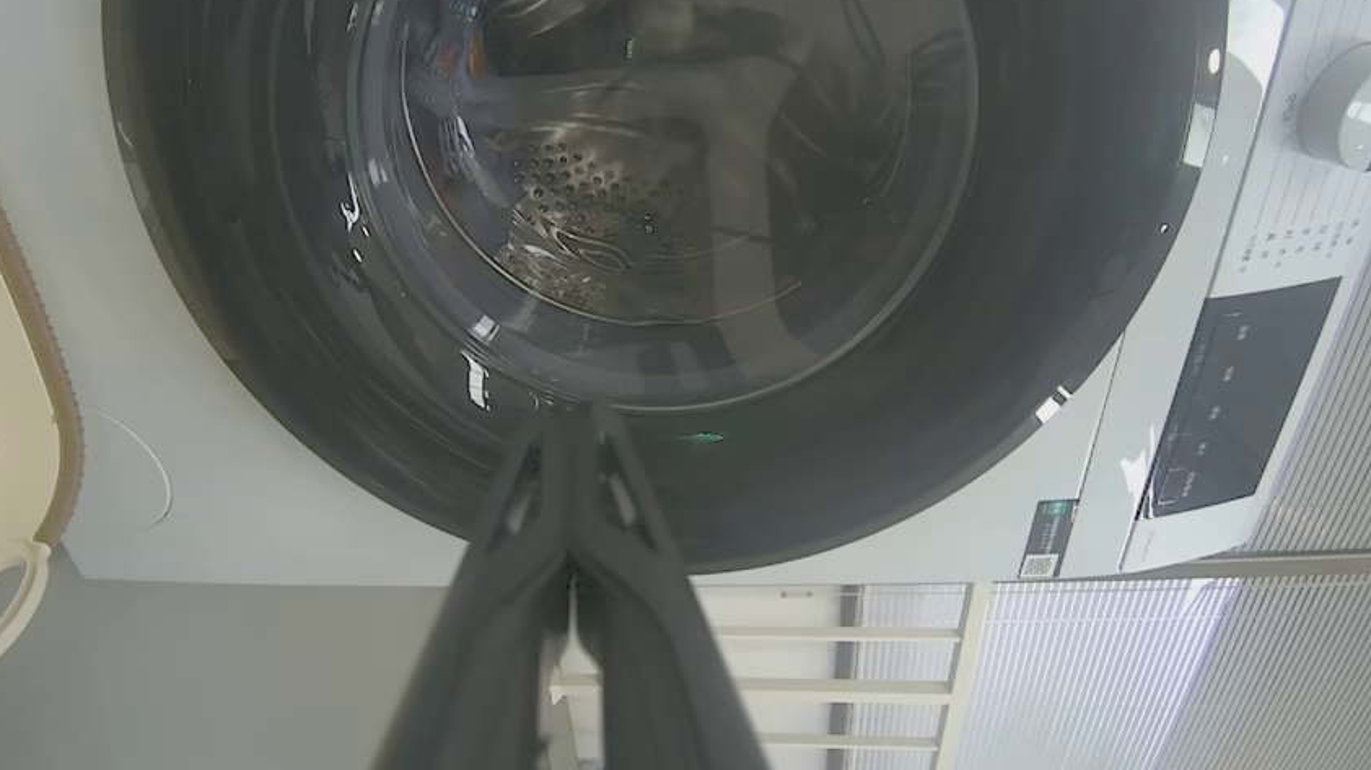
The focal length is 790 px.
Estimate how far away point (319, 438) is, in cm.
41.6
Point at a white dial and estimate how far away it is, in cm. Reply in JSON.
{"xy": [1365, 108], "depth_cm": 32.8}
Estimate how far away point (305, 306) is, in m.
0.394
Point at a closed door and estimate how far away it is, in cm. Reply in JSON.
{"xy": [235, 202], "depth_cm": 36.7}
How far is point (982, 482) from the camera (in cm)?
44.5
